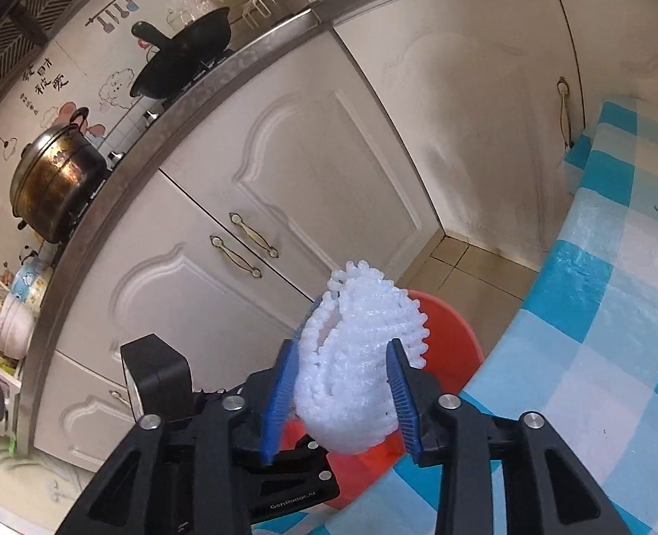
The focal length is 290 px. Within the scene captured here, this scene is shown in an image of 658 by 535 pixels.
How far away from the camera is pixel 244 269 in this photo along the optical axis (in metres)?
0.517

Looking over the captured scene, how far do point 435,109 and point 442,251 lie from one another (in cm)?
49.5

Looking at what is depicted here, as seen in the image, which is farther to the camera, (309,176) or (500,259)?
(500,259)

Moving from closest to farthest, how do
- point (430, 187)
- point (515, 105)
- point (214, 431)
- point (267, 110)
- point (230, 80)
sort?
point (214, 431) → point (515, 105) → point (230, 80) → point (267, 110) → point (430, 187)

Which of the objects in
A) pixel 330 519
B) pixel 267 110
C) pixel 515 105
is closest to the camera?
pixel 330 519

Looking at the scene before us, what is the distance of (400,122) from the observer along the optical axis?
1.845ft

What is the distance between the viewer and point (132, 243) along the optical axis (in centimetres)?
40.3

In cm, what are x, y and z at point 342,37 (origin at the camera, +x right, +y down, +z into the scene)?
(1.9, -44.9, 42.9)

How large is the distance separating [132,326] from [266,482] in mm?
479

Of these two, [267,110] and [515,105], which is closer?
[515,105]

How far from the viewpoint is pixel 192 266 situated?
48.1cm

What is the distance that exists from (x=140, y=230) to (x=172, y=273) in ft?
0.329

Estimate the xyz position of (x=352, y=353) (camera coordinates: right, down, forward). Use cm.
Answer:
(1.0, 3.5, 11.5)

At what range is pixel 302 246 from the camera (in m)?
0.595

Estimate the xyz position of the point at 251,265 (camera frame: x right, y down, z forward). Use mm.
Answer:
(-150, -4, 545)

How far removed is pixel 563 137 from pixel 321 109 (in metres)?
0.430

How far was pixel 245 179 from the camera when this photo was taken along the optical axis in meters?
0.478

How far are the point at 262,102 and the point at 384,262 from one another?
0.496 metres

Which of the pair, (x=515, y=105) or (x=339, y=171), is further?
(x=339, y=171)

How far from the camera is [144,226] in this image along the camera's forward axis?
406 mm

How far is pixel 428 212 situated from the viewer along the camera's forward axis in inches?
30.45

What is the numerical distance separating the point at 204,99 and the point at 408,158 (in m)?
0.493

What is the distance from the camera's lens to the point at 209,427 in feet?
0.205
